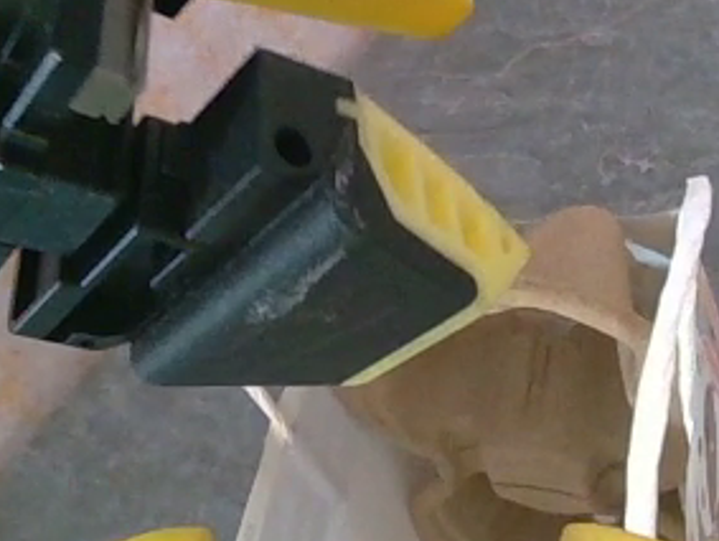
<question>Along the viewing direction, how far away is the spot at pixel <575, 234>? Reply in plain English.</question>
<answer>The camera is separated from the spot at pixel <575, 234> by 24.8 centimetres.</answer>
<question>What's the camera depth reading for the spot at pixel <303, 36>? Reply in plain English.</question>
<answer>The estimated depth of the spot at pixel <303, 36> from the camera is 83.2 centimetres.</answer>
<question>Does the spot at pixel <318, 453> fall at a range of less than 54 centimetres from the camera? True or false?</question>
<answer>True.</answer>
